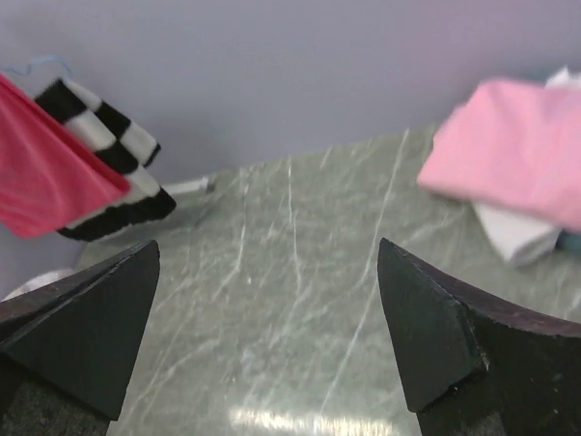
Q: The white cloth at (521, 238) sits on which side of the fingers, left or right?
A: Right.
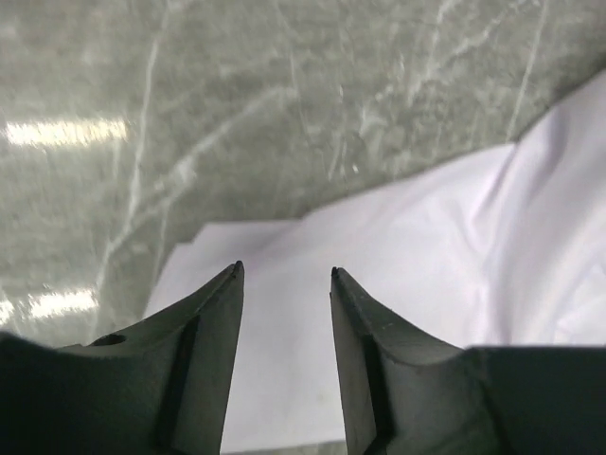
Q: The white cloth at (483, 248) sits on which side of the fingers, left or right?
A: Right.
